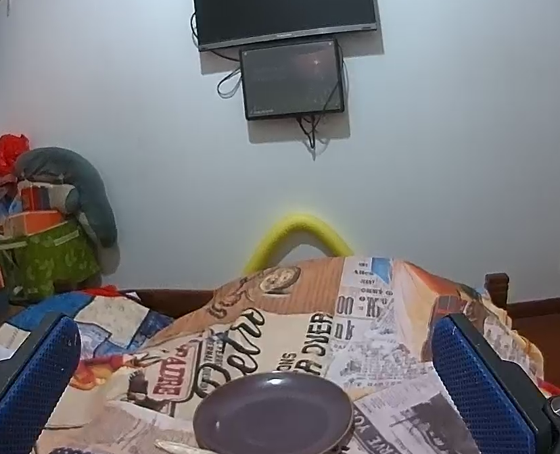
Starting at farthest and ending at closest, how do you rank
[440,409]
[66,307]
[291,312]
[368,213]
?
[368,213] > [66,307] > [291,312] > [440,409]

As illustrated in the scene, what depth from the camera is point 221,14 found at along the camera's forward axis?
153.0 cm

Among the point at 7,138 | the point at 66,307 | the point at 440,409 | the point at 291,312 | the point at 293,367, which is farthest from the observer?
the point at 7,138

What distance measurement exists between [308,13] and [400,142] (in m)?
0.626

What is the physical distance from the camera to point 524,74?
1439 millimetres

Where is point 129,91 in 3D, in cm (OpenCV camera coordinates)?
(-68.1, -61.4, 174.8)

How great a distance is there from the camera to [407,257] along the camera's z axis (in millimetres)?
1727

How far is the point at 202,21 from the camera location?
5.083 feet

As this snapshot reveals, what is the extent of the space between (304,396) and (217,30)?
147.2cm

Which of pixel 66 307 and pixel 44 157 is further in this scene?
pixel 44 157

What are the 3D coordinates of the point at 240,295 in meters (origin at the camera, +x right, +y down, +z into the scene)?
(-0.087, 0.153, 0.923)

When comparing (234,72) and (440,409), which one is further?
(234,72)

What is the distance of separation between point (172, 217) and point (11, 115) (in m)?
1.119

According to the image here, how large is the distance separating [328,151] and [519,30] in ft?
3.256

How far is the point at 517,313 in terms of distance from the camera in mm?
1692

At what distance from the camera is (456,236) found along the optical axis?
5.471 feet

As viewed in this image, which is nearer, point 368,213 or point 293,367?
point 293,367

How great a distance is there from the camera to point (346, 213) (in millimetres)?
1724

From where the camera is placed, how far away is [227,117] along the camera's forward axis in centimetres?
170.5

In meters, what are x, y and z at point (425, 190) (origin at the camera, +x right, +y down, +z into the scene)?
(0.596, -0.142, 1.644)

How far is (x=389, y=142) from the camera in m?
1.619

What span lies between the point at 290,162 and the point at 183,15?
80.3 centimetres

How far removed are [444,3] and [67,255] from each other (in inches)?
76.55
